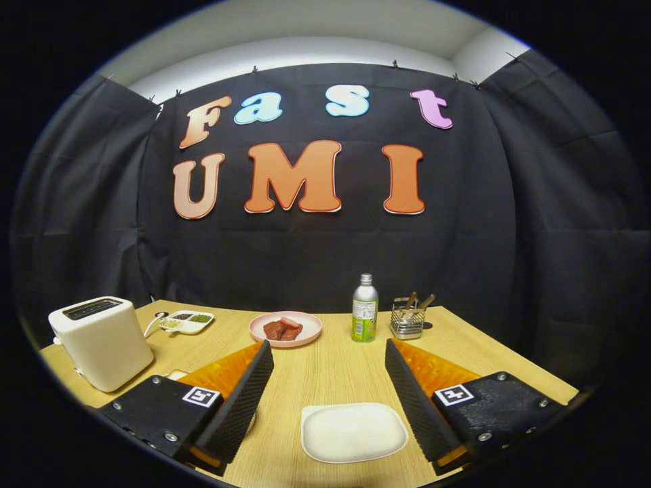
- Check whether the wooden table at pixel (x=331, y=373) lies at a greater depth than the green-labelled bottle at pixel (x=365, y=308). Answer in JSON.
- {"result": false}
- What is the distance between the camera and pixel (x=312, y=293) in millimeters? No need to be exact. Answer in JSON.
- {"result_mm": 828}
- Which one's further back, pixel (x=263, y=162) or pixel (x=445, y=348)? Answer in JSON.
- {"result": "pixel (x=263, y=162)"}
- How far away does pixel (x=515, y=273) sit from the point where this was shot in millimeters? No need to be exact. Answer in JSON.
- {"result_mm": 682}
